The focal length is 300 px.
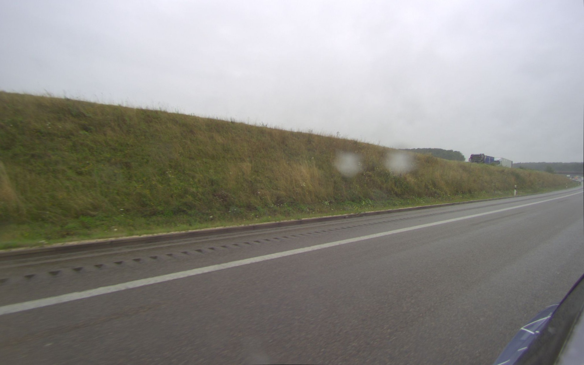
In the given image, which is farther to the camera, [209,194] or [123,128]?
[123,128]

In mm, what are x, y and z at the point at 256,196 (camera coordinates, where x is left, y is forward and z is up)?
(1423, 13815, -792)

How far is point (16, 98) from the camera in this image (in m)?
12.4

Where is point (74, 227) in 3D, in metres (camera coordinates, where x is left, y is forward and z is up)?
(6.11, 8.61, -1.34)

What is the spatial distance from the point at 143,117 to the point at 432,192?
21.7m

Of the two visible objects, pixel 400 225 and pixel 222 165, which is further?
pixel 222 165

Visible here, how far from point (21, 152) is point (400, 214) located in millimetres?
14213

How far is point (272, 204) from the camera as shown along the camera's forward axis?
13.9 meters

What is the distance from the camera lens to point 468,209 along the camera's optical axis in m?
15.9

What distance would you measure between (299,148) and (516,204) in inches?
559

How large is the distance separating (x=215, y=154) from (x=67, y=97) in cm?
744

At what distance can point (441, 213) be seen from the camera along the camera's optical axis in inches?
538

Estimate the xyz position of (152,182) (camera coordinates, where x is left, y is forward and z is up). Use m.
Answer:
(5.21, 11.60, -0.15)

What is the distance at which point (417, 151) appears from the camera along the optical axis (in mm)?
35259

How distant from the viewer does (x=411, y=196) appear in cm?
2209

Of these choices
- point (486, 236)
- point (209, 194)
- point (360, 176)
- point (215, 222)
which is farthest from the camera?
point (360, 176)

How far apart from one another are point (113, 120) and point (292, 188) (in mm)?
8860

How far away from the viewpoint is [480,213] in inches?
537

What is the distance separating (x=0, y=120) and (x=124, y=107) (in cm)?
517

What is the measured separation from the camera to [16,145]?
34.1 ft

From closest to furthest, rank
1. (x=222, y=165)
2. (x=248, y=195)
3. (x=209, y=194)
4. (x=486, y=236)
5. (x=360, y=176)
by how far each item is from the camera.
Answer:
(x=486, y=236), (x=209, y=194), (x=248, y=195), (x=222, y=165), (x=360, y=176)

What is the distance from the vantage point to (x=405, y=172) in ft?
86.8

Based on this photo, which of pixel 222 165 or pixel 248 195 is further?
pixel 222 165
